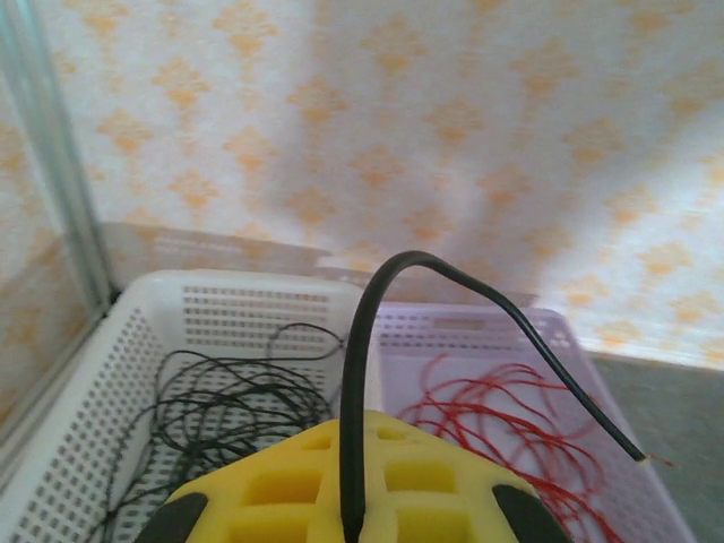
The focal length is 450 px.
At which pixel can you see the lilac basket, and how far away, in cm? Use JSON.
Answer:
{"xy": [453, 329], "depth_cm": 55.1}

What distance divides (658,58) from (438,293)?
0.34 meters

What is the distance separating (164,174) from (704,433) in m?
0.72

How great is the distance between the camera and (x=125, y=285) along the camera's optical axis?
2.094 feet

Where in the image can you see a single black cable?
(373,282)

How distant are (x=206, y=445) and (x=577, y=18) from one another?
52.2cm

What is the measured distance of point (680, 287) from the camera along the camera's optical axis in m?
0.55

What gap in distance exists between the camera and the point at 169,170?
522 millimetres

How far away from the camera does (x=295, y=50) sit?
0.43 meters

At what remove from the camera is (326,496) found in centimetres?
6.2

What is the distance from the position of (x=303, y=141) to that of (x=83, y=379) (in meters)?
0.31

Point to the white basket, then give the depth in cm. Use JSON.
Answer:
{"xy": [226, 311], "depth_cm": 51.4}

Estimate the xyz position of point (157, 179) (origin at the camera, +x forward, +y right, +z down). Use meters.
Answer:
(0.531, -0.238, -0.112)

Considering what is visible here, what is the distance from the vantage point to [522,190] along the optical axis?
49.1 cm

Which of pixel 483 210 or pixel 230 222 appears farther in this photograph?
pixel 230 222

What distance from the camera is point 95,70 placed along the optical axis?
0.46 metres

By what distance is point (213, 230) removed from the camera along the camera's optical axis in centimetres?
56.7

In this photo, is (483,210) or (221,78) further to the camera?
(483,210)

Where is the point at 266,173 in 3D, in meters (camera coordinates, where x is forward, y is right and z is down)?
(0.512, -0.104, -0.114)

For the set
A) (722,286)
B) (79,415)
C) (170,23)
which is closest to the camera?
(79,415)
